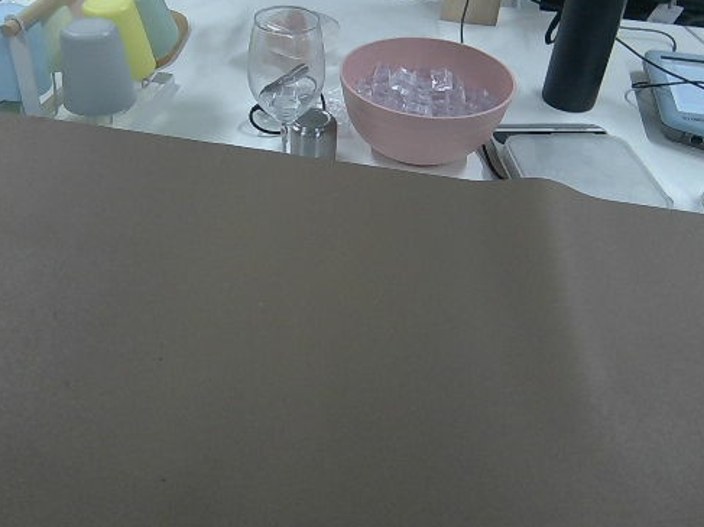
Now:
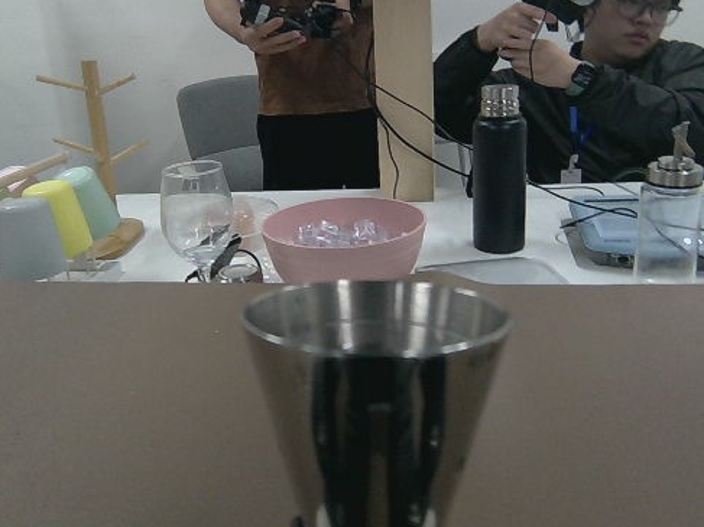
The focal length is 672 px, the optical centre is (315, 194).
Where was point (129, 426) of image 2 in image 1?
[266, 347]
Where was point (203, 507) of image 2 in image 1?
[360, 457]
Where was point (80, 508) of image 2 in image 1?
[244, 446]
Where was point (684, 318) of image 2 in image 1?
out of view
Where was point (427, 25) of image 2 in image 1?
out of view
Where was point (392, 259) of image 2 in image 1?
[478, 130]
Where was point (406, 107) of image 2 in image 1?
out of view
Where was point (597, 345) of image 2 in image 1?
out of view
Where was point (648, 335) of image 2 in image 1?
out of view
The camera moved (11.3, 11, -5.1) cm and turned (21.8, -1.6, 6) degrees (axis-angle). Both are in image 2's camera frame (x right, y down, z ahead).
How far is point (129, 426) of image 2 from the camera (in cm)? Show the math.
Match in image 1: (266, 347)
Lens distortion: small
Without the rotation = (266, 347) rotated by (-21.8, 1.6, -6) degrees = (312, 662)
Disparity in y = 662 − 426 = 236 px
Pixels from centre = 662 − 194 = 468 px
Depth = (focal length × move down − pixels from centre × move ahead) / disparity = (672 × 11 − 468 × (-5.1)) / 236 = (7392 − (-2386.8)) / 236 = 9778.8 / 236 = 41.4 cm
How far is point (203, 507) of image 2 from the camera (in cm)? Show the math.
Match in image 1: (360, 457)
Lens distortion: small
Without the rotation = (360, 457) rotated by (-21.8, 1.6, -6) degrees = (445, 816)
Disparity in y = 816 − 507 = 309 px
Pixels from centre = 816 − 194 = 622 px
Depth = (focal length × move down − pixels from centre × move ahead) / disparity = (672 × 11 − 622 × (-5.1)) / 309 = (7392 − (-3172.2)) / 309 = 10564.2 / 309 = 34.2 cm
